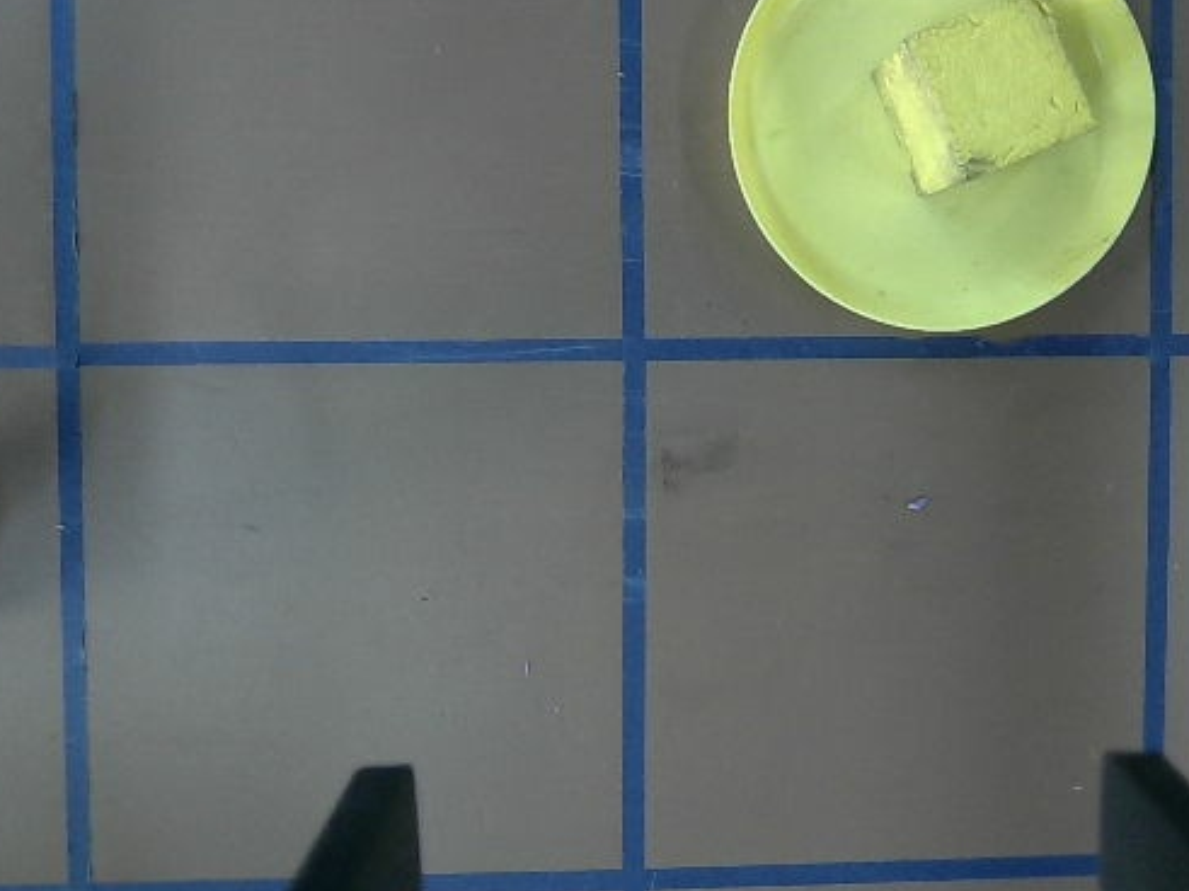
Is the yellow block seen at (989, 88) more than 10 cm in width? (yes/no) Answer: no
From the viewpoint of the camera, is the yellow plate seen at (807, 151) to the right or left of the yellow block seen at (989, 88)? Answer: left
